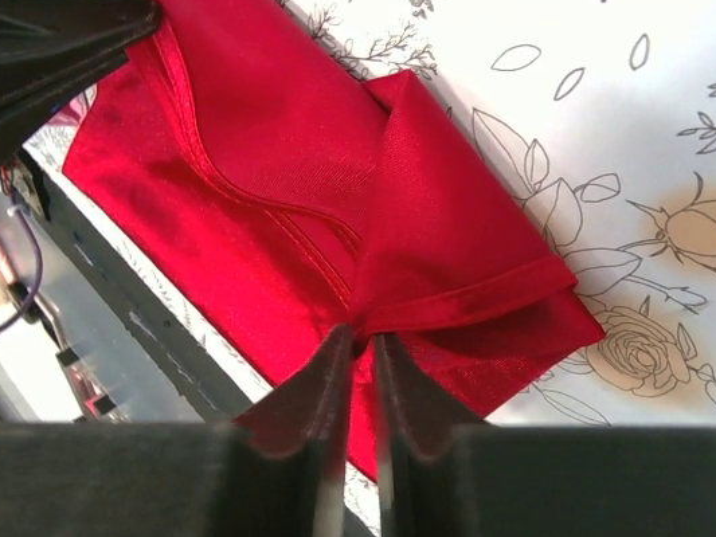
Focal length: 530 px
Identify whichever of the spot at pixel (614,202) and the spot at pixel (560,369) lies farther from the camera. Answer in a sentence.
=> The farther one is the spot at pixel (560,369).
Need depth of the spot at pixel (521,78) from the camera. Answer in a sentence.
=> The spot at pixel (521,78) sits about 4.6 inches away.
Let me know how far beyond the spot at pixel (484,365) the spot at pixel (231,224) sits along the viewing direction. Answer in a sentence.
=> It's 2.9 inches deeper.
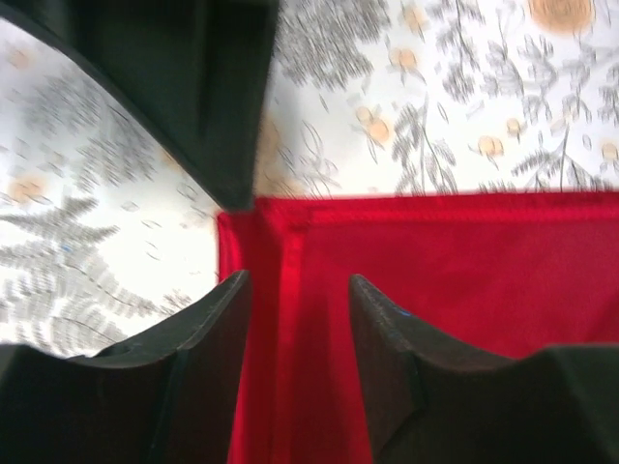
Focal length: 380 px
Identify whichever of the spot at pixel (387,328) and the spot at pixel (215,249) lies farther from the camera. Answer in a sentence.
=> The farther one is the spot at pixel (215,249).
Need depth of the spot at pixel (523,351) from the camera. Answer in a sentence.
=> The spot at pixel (523,351) sits about 7.2 inches away.
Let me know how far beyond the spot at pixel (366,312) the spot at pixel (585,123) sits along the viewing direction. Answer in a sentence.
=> It's 4.1 inches deeper.
